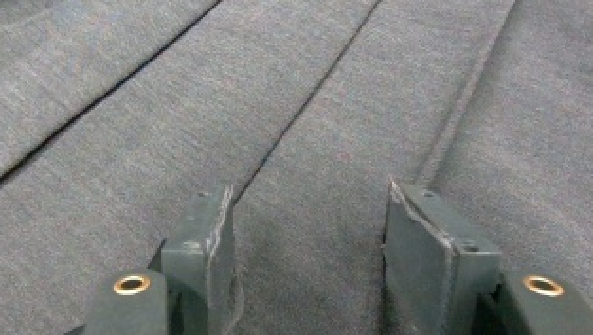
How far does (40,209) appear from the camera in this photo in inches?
4.98

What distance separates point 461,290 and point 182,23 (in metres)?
0.15

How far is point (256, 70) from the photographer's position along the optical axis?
15.8cm

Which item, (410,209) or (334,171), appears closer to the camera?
(410,209)

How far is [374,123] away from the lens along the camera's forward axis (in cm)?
14.7

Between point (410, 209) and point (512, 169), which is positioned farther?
point (512, 169)

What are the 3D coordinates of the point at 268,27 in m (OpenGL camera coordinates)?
(-0.012, 0.057, -0.169)

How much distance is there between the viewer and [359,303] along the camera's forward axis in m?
0.11

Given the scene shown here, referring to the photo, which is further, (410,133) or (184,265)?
(410,133)

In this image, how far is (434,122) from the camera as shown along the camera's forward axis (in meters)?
0.15

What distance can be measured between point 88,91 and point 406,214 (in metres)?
0.12

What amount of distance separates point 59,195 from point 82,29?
3.08 inches

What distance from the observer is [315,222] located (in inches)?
5.00

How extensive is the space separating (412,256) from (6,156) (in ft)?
0.45

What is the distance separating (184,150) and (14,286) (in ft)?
0.21

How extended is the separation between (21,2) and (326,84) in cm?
14.0

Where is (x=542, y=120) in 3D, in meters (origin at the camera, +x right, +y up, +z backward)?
(0.086, 0.016, -0.149)

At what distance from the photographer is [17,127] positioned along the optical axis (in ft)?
0.47

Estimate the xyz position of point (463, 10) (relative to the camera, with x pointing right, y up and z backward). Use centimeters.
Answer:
(6.8, 6.5, -17.7)

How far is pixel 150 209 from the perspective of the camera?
128 mm

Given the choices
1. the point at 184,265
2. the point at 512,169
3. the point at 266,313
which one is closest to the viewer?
the point at 184,265

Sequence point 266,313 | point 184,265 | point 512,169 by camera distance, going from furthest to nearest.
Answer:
point 512,169 > point 266,313 > point 184,265

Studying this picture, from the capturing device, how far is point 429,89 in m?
0.15
